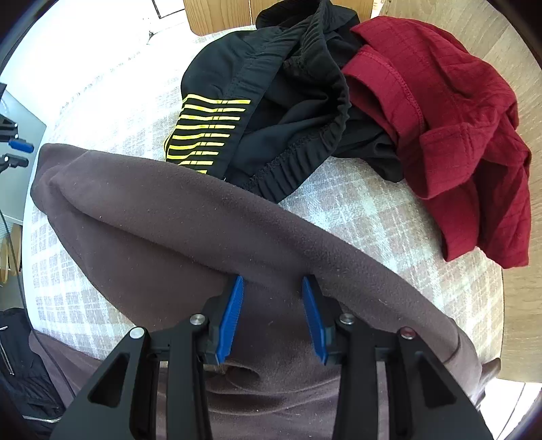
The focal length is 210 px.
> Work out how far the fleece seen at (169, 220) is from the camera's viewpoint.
0.117 m
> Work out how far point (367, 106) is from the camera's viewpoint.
0.116 m
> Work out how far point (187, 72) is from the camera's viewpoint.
0.124 m
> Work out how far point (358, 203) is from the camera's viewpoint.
0.150 m
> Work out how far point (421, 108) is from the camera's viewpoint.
0.105 m
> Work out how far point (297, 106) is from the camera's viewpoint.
0.126 m
